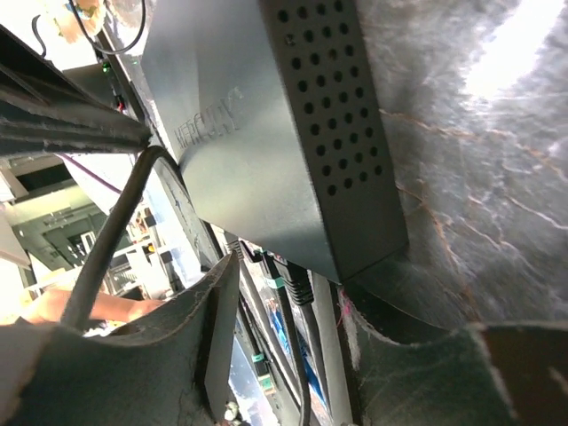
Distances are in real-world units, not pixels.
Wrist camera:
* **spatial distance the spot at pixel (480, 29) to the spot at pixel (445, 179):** 3.1cm
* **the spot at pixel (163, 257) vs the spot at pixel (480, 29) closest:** the spot at pixel (480, 29)
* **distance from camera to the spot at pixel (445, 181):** 7.9cm
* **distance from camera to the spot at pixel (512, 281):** 7.4cm
